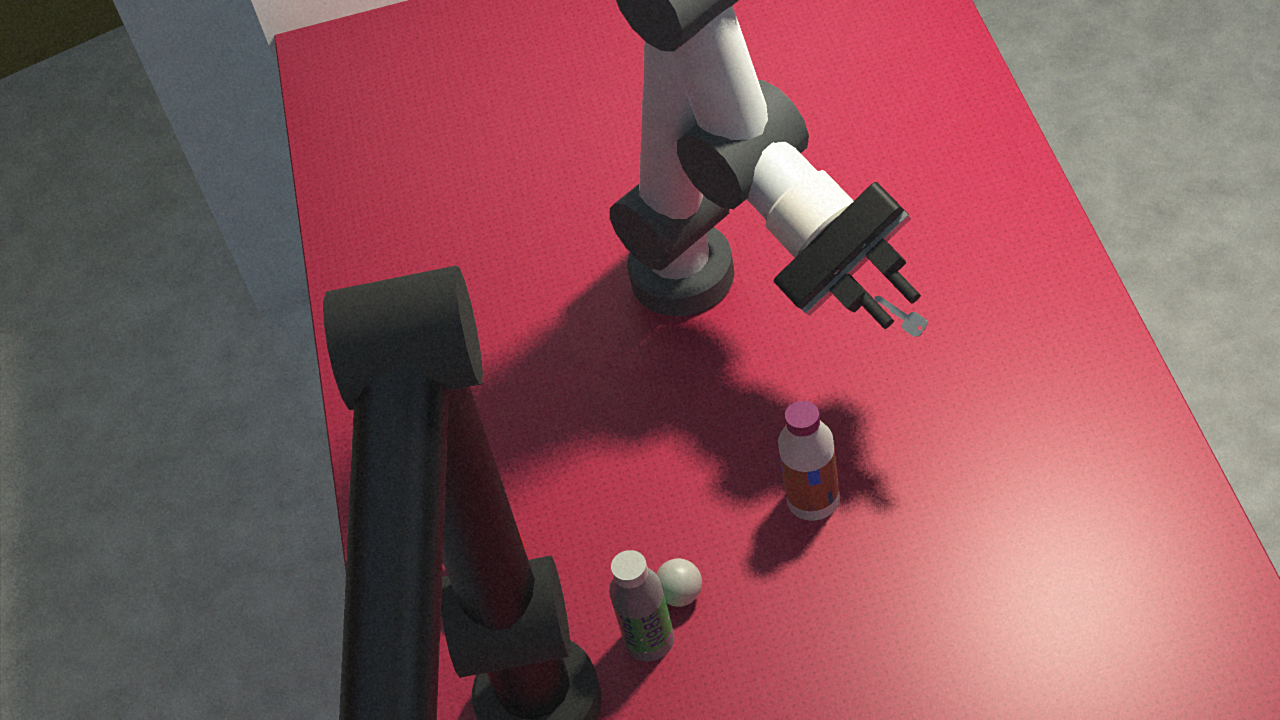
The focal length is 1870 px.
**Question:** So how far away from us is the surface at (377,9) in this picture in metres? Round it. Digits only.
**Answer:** 2.3

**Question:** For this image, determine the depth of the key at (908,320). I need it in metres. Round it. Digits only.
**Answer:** 1.6

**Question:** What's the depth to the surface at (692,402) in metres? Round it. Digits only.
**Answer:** 1.8

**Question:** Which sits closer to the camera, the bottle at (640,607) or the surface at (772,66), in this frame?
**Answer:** bottle at (640,607)

